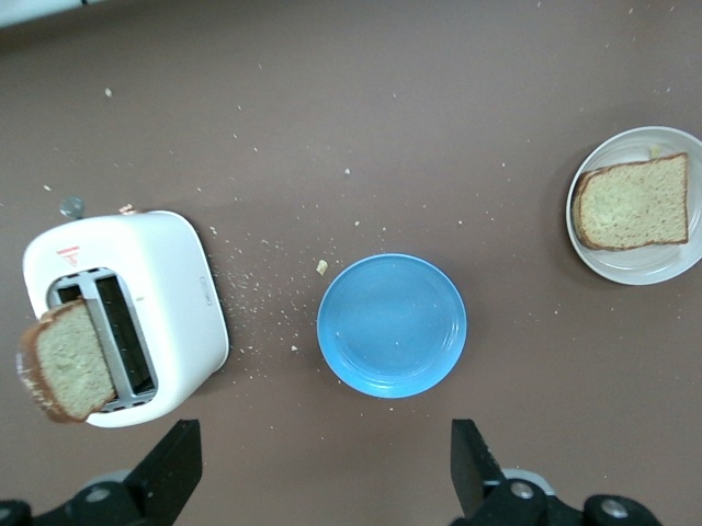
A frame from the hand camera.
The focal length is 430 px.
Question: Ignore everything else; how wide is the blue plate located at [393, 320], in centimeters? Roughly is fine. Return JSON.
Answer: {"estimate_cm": 20}

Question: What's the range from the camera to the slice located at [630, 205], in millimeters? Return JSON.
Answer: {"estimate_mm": 529}

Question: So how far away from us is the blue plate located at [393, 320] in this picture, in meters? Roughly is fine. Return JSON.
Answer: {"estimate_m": 0.58}

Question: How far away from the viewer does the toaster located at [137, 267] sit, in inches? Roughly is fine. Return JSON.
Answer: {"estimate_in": 17}

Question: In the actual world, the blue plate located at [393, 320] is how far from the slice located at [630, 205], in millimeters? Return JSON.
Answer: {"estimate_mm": 333}

